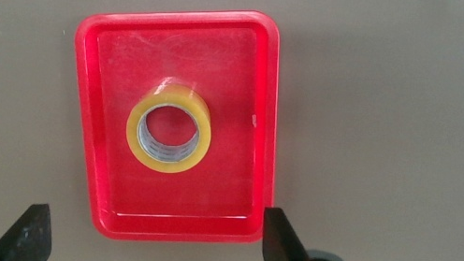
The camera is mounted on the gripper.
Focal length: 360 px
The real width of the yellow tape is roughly 110 millimeters.
